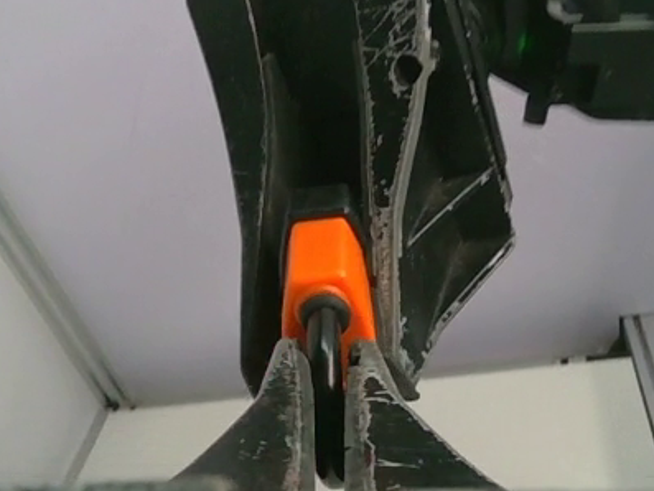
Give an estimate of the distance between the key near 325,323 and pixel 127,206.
approx. 77.9 centimetres
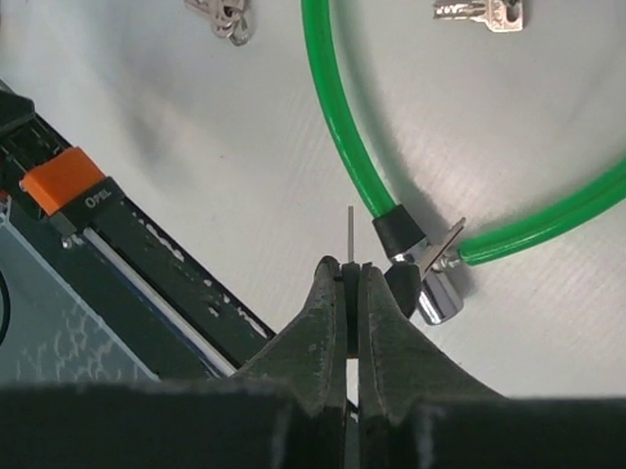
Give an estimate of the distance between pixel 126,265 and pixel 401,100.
approx. 26.8 centimetres
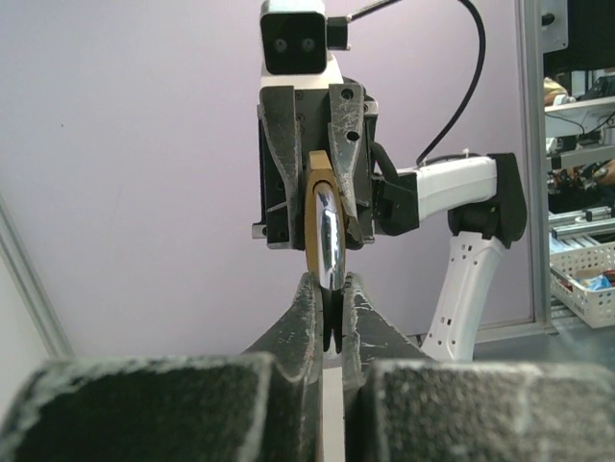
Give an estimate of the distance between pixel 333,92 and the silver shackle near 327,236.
approx. 13.1 centimetres
